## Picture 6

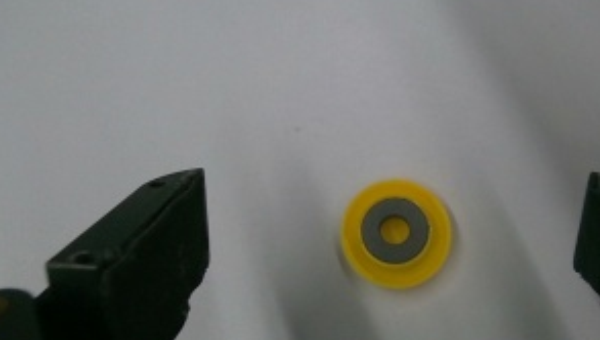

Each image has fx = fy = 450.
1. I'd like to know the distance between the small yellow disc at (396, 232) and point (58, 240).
Approx. 104 millimeters
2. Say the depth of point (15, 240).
Approx. 150 millimeters
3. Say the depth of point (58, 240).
Approx. 147 millimeters
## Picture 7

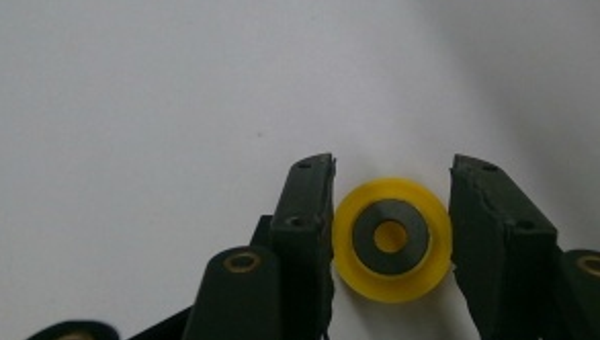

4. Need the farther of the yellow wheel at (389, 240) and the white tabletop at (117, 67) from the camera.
The white tabletop
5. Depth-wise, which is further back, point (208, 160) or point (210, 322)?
Point (208, 160)
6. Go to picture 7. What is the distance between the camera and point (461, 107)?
Approx. 126 millimeters
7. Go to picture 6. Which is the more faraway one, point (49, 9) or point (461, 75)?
Point (49, 9)
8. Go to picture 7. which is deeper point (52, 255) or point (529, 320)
Point (52, 255)
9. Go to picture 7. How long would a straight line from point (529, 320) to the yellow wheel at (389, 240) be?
Approx. 28 millimeters
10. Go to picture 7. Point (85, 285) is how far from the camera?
Approx. 129 millimeters
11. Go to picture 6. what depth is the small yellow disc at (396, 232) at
Approx. 121 millimeters
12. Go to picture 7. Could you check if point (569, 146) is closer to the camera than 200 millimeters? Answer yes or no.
Yes
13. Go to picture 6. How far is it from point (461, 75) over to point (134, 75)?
Approx. 114 millimeters
